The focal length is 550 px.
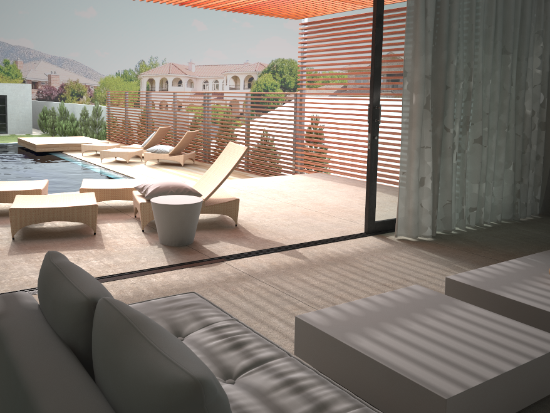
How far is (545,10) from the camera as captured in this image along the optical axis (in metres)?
6.12

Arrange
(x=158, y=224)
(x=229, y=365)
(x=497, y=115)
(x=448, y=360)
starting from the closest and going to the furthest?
(x=229, y=365), (x=448, y=360), (x=158, y=224), (x=497, y=115)

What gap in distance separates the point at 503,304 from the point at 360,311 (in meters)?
0.88

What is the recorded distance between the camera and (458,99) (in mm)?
5411

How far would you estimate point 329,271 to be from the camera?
4.33 m

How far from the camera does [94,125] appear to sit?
22.8 meters

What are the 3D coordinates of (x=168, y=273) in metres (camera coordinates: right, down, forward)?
(-0.80, 0.50, 4.18)

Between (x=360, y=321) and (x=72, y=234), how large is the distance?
346cm

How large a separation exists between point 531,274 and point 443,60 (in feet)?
7.96

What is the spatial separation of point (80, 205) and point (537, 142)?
5074mm

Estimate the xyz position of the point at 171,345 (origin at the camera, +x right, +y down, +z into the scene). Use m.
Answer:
(-0.19, 0.25, 1.04)

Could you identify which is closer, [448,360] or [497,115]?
[448,360]

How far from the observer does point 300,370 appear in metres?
1.95

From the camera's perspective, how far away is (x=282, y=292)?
12.6 ft

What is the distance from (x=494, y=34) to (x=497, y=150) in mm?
1225

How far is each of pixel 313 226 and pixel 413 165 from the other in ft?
4.14

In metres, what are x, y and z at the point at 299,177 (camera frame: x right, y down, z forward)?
(0.42, -0.49, 9.36)

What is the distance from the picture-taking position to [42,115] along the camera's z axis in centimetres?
2971

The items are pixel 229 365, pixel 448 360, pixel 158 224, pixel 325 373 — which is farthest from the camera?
pixel 158 224

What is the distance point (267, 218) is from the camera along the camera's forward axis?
6205 millimetres

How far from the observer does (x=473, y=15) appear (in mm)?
5351

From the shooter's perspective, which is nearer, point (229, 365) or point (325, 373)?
point (229, 365)

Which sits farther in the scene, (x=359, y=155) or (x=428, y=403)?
(x=359, y=155)
